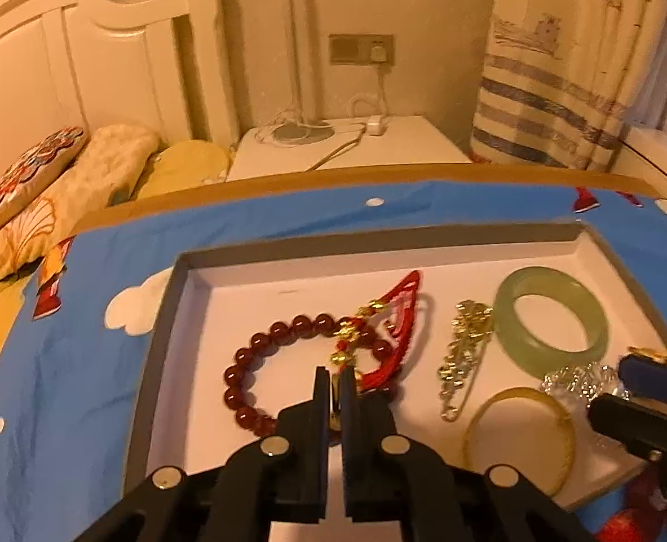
What's the range from the camera to the spot at pixel x=467, y=492?
(A) 0.089 metres
(B) 0.063 metres
(B) 0.063 metres
Could you figure out which of the spot at pixel x=130, y=439 and the spot at pixel x=97, y=117 is farther away?
(A) the spot at pixel x=130, y=439
(B) the spot at pixel x=97, y=117
(B) the spot at pixel x=97, y=117
I'd like the distance from the camera to the spot at pixel x=151, y=56.
(A) 0.676 metres
(B) 1.446 metres
(A) 0.676 metres
Quick check: how far is the spot at pixel x=151, y=56 from the spot at pixel x=130, y=439?
(A) 3.190 metres
(B) 0.923 metres
(C) 5.932 metres
(D) 1.716 metres
(B) 0.923 metres
Camera distance of the spot at pixel x=352, y=537?
(A) 0.499 metres
(B) 0.109 metres
(C) 0.233 metres
(B) 0.109 metres
distance camera the spot at pixel x=127, y=488
(A) 0.281 metres
(B) 0.165 metres
(C) 0.097 metres
(C) 0.097 metres
Length of the straight line joining the spot at pixel x=97, y=117 and the spot at pixel x=303, y=228?
(A) 1.818 metres
(B) 0.912 metres
(C) 3.622 metres
(B) 0.912 metres
